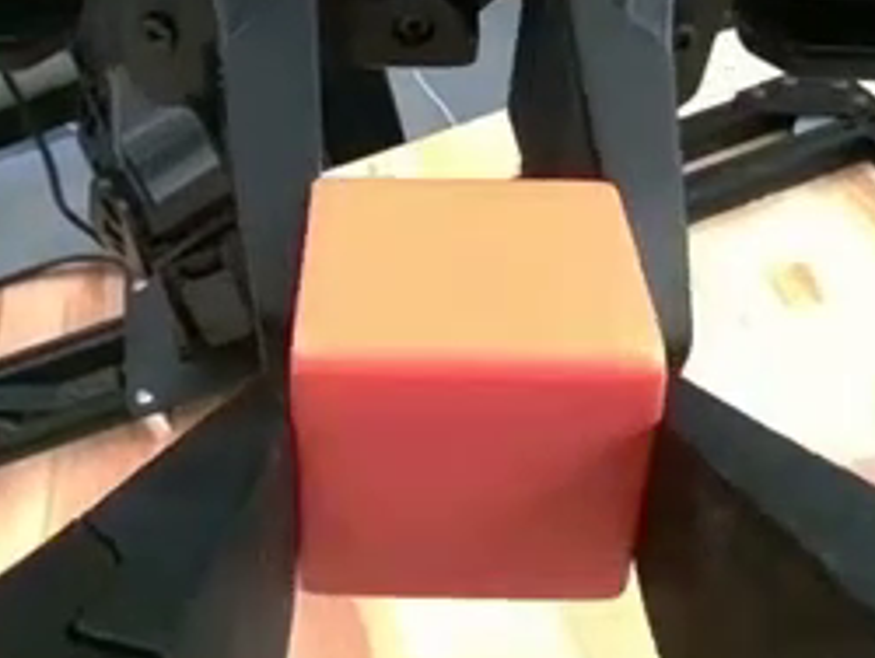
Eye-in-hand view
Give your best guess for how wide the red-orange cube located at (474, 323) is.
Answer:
3.0 cm
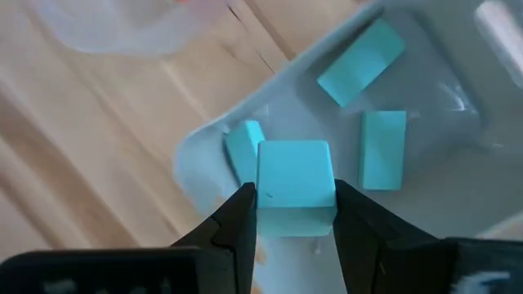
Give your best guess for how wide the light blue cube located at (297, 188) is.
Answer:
2.8 cm
